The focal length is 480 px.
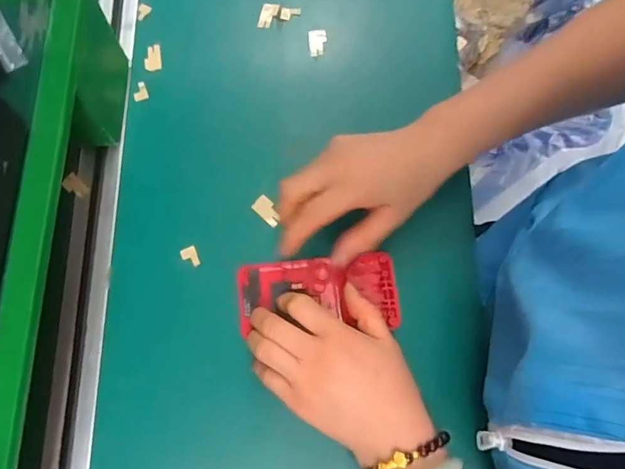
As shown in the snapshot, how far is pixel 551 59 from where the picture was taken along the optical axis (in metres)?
0.36

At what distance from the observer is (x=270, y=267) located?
0.38m

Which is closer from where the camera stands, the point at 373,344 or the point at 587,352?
the point at 587,352

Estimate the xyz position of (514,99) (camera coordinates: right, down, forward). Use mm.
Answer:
(135, -92, 360)

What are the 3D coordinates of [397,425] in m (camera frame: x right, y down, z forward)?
(0.052, 0.122, 0.311)

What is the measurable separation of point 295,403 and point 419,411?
0.262 ft

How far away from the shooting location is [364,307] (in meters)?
0.35

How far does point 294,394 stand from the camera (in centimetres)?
31.9

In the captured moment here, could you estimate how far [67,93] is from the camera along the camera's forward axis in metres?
0.31

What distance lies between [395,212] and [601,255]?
127 millimetres

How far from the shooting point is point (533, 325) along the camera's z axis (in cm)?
27.9

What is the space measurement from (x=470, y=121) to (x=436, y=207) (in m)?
0.07

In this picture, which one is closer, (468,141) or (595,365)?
(595,365)

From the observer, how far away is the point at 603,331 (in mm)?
246

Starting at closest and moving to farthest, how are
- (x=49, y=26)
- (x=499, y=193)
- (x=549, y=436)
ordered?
(x=549, y=436) → (x=49, y=26) → (x=499, y=193)

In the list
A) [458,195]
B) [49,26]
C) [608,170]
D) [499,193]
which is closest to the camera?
[608,170]

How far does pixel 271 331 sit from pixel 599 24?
301 millimetres

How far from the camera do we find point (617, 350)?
237 mm

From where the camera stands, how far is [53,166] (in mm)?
312

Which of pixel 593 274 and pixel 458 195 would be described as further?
pixel 458 195

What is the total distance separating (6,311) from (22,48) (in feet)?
0.63

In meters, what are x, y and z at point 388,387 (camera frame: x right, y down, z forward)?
(0.048, 0.101, 0.320)

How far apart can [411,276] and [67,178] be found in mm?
311
